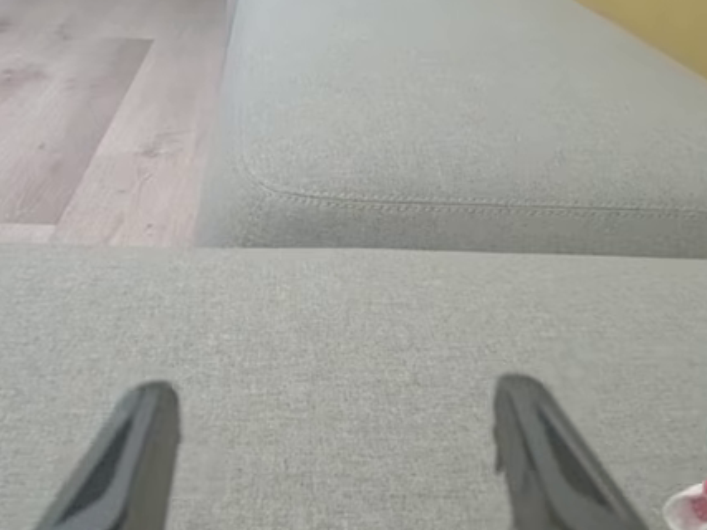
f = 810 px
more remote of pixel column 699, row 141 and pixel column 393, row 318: Pixel column 699, row 141
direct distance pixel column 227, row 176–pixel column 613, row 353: 39.4 centimetres
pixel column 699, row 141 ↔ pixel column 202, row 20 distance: 213.8 centimetres
